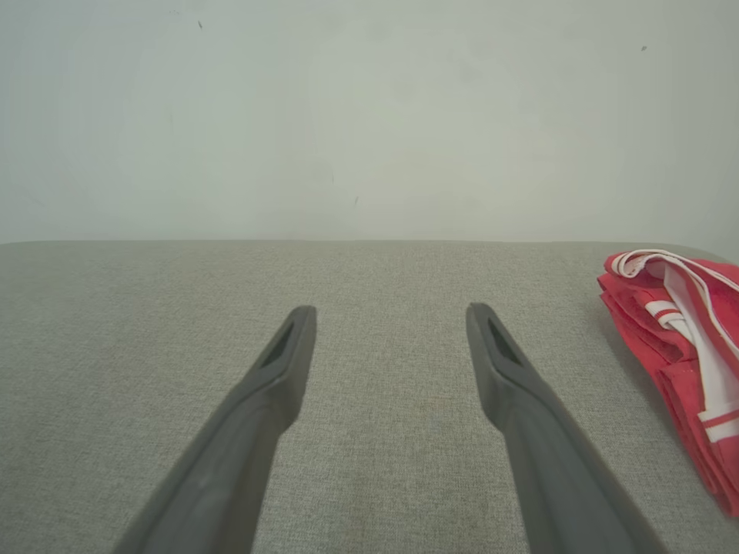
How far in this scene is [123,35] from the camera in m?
0.547

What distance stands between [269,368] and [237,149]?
577 millimetres

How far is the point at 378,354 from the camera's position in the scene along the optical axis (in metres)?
0.267

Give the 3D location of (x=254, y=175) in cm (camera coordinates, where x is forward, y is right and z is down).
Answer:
(60.9, -17.4, -15.4)

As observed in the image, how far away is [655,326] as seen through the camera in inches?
8.42

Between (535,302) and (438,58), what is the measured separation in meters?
0.351

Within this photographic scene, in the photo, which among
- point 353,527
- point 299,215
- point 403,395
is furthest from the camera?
point 299,215

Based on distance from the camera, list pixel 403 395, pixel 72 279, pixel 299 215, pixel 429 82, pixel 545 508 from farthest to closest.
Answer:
pixel 299 215
pixel 429 82
pixel 72 279
pixel 403 395
pixel 545 508

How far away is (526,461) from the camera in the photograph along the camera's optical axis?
0.222 feet

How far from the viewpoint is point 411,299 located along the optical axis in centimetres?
32.7

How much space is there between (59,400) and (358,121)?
456 mm

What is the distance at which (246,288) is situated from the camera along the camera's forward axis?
14.28 inches

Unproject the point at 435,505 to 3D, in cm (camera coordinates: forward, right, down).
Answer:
(17.7, 3.2, 11.4)

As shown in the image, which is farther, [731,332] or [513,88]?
[513,88]

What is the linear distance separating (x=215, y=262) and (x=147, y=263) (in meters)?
0.075

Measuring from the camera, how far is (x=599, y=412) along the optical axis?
0.690ft

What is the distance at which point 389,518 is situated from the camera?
0.175 metres

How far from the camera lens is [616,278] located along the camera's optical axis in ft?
0.798

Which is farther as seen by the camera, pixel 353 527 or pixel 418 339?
pixel 418 339

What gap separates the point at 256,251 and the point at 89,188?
0.417 meters

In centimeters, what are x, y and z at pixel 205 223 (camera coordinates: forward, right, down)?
(66.5, -27.1, -8.8)

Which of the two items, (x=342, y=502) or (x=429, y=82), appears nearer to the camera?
(x=342, y=502)

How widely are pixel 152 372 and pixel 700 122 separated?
0.671 metres
